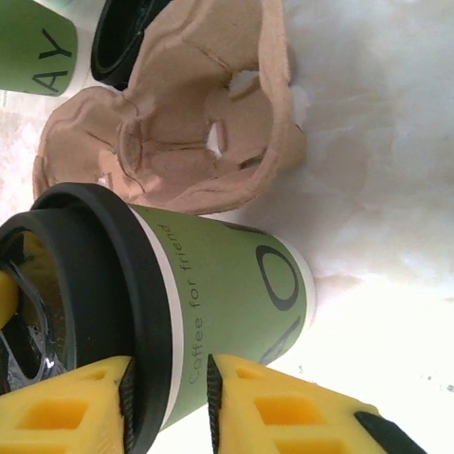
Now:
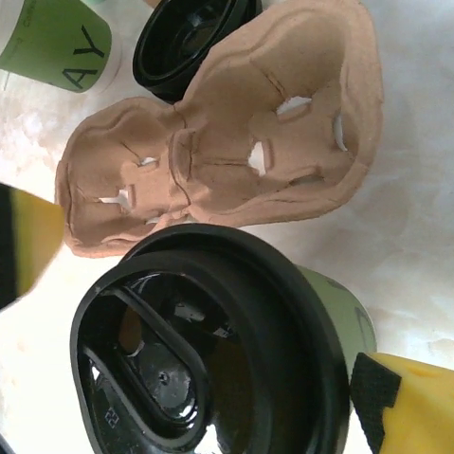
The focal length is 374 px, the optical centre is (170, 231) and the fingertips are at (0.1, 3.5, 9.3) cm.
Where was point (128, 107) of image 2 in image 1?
[85, 99]
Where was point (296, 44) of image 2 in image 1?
[225, 16]
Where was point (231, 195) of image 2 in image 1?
[183, 183]
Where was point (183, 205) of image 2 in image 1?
[139, 195]
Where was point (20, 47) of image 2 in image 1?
out of view
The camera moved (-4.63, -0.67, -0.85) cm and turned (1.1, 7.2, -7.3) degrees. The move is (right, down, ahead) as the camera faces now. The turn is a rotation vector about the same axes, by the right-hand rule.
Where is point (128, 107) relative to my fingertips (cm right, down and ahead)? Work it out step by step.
Same point in image 1: (85, 99)
Lens distortion: small
Without the rotation = (85, 99) rotated by (-1.1, -7.2, 7.3) degrees = (53, 90)
Parallax in x = 53 - 128 = -75 px
Pixels from centre = 53 - 170 = -117 px
Depth = (focal length · move right - pixels from centre · move ahead) / parallax = (374 · (-4.63) - (-117) · (-0.85)) / (-75) = (-1731.62 - 99.45) / (-75) = -1831.07 / (-75) = 24.4 cm
Right of the camera = (x - centre x) · depth / focal length = (128 - 170) · 24.4 / 374 = -2.7 cm
Down from the camera = (y - centre y) · depth / focal length = (107 - 231) · 24.4 / 374 = -8.1 cm
From the fingertips = (right, down, depth) - fingertips = (-2.7, -8.1, 24.4) - (0.1, 3.5, 9.3) = (-2.8, -11.6, 15.1) cm
Would closing now pinch that exact spot? no
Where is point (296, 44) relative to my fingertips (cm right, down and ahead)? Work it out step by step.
Same point in image 1: (225, 16)
Lens distortion: small
Without the rotation = (225, 16) rotated by (-1.1, -7.2, 7.3) degrees = (203, 34)
Parallax in x = 203 - 296 = -93 px
Pixels from centre = 203 - 170 = 33 px
Depth = (focal length · move right - pixels from centre · move ahead) / parallax = (374 · (-4.63) - 33 · (-0.85)) / (-93) = (-1731.62 - (-28.05)) / (-93) = -1703.57 / (-93) = 18.3 cm
Right of the camera ≈ 6.2 cm
Down from the camera ≈ -9.3 cm
From the fingertips = (right, down, depth) - fingertips = (6.2, -9.3, 18.3) - (0.1, 3.5, 9.3) = (6.1, -12.8, 9.0) cm
Would closing now pinch that exact spot? no
